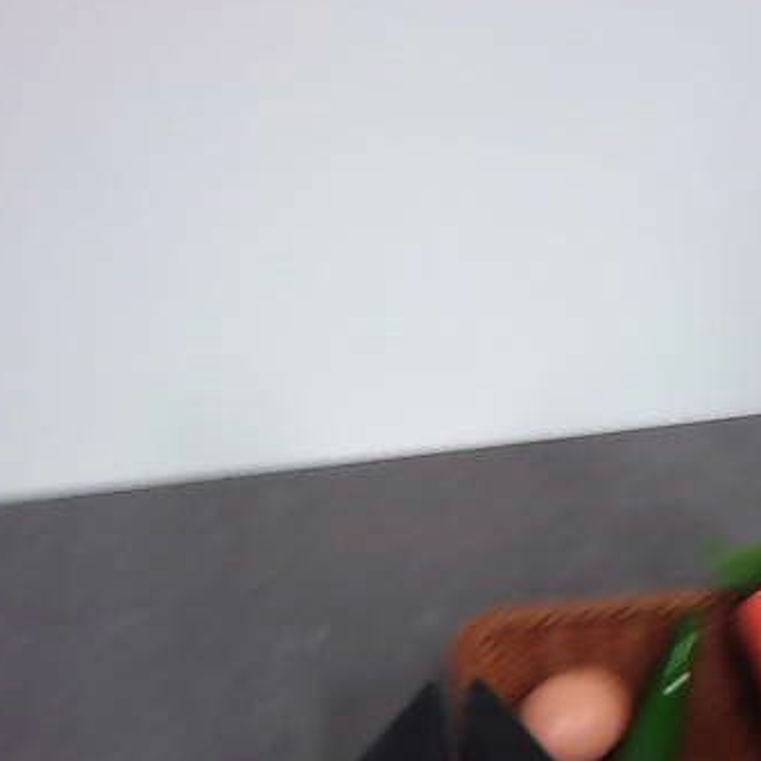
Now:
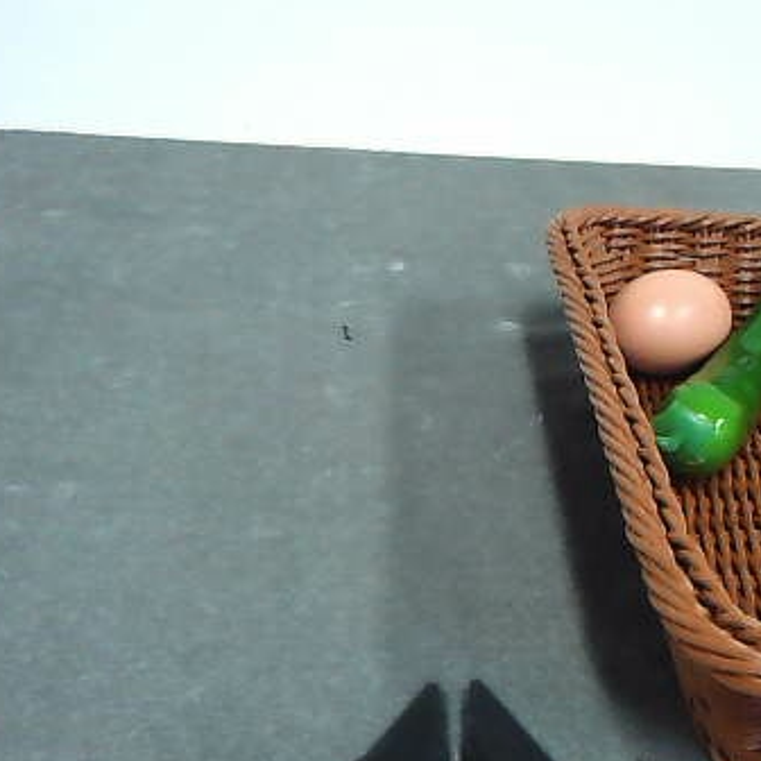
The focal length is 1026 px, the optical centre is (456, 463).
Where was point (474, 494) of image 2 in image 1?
out of view
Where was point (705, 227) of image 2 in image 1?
[589, 620]
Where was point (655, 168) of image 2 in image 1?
[541, 446]
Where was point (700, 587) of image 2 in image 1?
out of view
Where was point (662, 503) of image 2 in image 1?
out of view
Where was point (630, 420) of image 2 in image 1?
out of view
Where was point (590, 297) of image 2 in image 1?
out of view
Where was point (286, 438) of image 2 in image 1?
out of view
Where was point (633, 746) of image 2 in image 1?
out of view
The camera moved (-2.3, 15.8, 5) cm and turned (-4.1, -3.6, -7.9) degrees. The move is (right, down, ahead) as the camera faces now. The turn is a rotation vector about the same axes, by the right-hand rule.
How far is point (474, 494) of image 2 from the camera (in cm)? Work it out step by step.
In image 1: out of view, so can't triangulate
Estimated depth ~ 38.2 cm
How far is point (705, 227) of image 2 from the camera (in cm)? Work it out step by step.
In image 1: (589, 620)
Lens distortion: small
Corrected for the turn = (589, 620) rotated by (4.1, 3.6, 7.9) degrees = (636, 568)
Shift in y = 568 - 227 = 341 px
Pixels from centre = 568 - 463 = 105 px
Depth = (focal length * move down - pixels from centre * move ahead) / shift = (1026 * 15.8 - 105 * 5) / 341 = (16210.8 - 525) / 341 = 15685.8 / 341 = 46.0 cm
